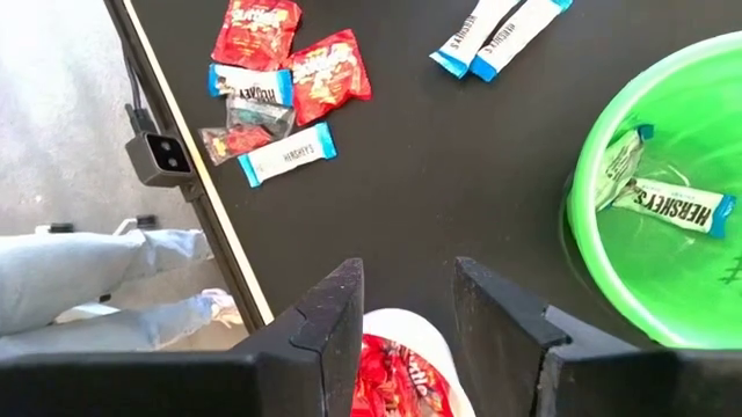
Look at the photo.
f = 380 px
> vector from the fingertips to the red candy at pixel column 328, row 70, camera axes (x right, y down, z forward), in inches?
[-2.2, -5.8, 9.5]
